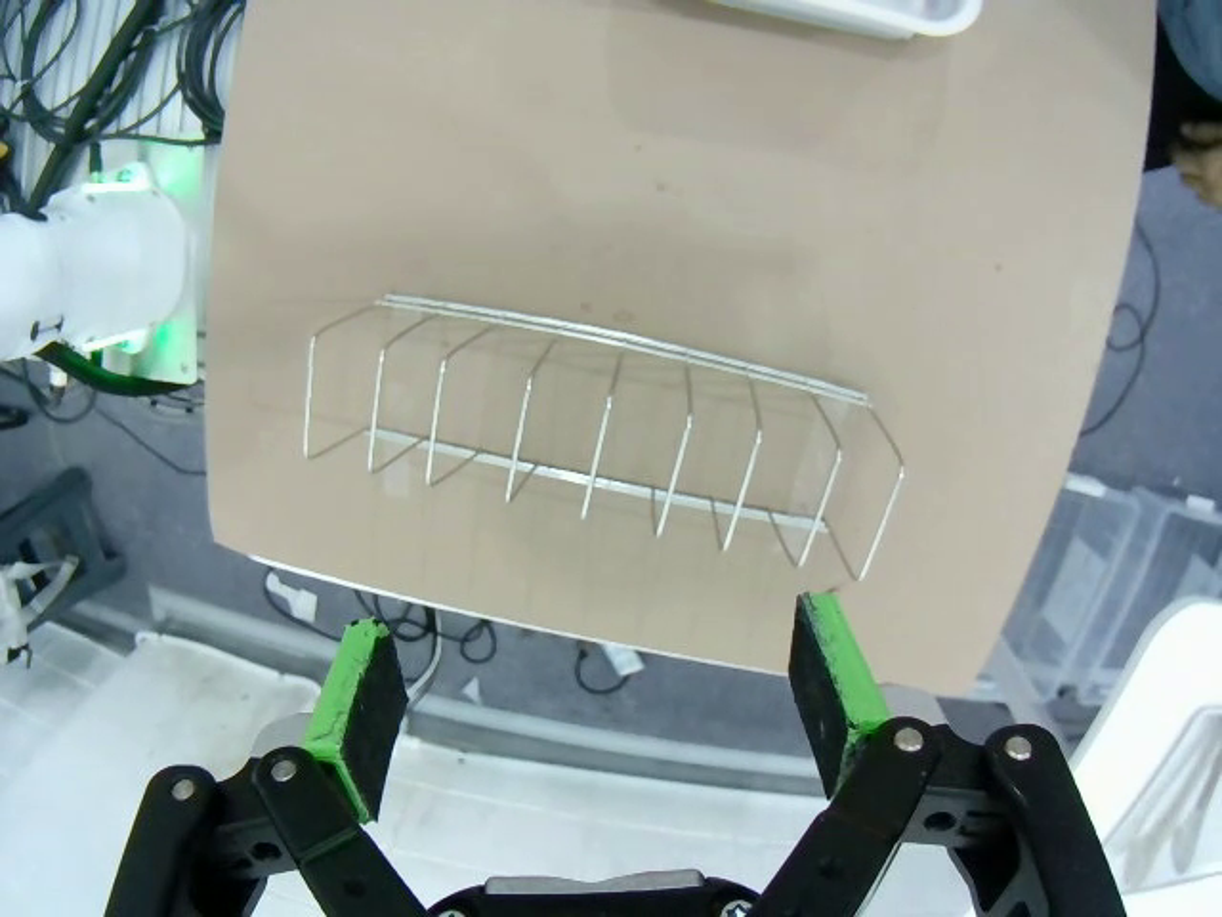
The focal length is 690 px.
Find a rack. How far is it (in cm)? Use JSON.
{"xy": [663, 392], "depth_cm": 41.1}
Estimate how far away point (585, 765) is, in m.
1.672
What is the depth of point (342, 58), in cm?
36.0
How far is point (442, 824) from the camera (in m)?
1.415
